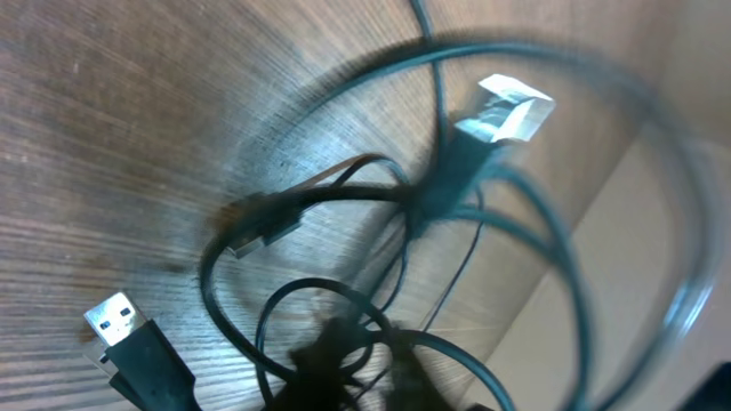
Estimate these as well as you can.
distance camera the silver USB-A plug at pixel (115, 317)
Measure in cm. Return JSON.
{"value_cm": 11.9}
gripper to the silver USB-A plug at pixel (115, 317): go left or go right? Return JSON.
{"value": "left"}
